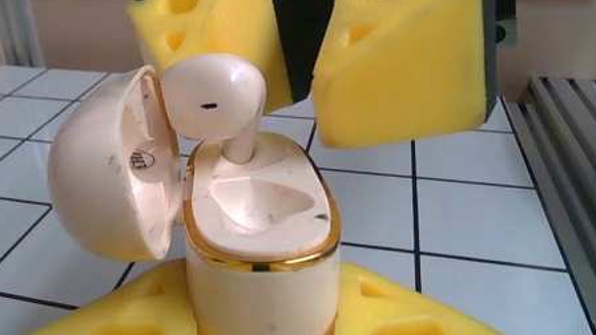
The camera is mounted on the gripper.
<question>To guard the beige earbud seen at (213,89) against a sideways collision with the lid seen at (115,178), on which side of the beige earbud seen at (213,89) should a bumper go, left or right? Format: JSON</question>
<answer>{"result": "left"}</answer>
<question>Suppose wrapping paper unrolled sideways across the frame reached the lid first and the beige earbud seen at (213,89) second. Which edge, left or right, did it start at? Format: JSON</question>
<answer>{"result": "left"}</answer>
